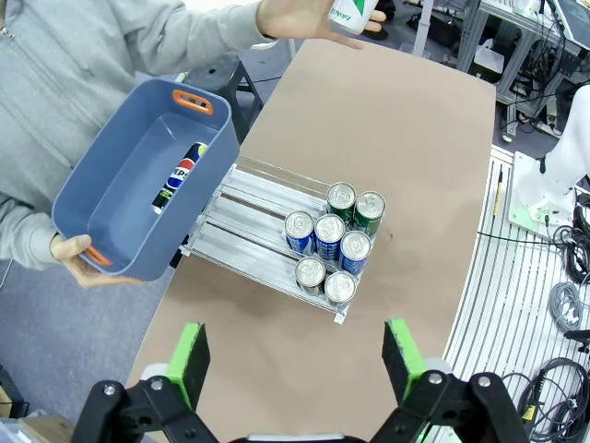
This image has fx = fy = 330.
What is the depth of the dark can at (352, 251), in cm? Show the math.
Real size: about 4.7 cm
Opposite edges: (340, 247), (367, 257)
Size in the image = sqrt((367 - 340)^2 + (257 - 247)^2) = 29 px
Distance = focal length * real size / size in the image = 330 * 4.7 / 29 = 53.5 cm
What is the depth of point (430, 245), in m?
0.673
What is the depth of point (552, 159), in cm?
64.6
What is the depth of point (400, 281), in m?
0.654
